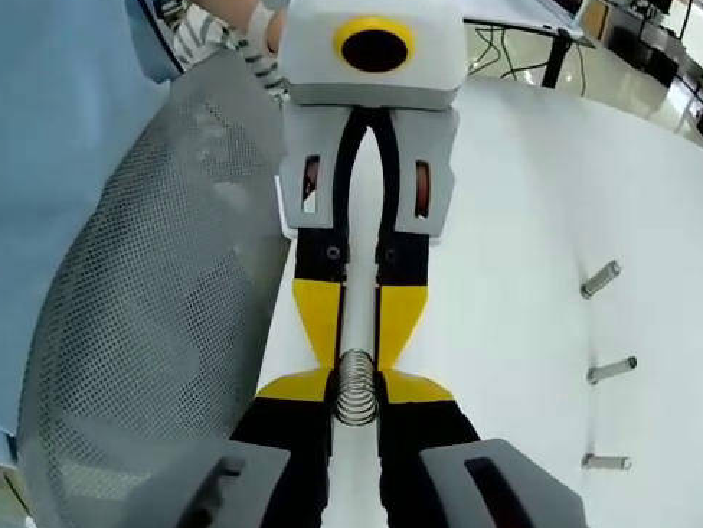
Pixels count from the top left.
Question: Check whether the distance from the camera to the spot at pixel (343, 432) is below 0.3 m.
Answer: yes

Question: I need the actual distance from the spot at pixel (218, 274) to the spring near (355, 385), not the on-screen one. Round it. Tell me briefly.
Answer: Somewhere around 0.18 m.

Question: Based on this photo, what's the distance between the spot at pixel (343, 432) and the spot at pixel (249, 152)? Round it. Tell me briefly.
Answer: Roughly 0.27 m in a straight line.

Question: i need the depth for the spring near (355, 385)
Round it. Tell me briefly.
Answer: Maybe 0.12 m.

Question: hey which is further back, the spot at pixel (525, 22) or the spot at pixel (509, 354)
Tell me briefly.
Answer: Looks like the spot at pixel (525, 22).

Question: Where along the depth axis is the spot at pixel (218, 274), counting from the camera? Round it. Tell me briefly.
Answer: It's roughly 0.25 m from the lens.

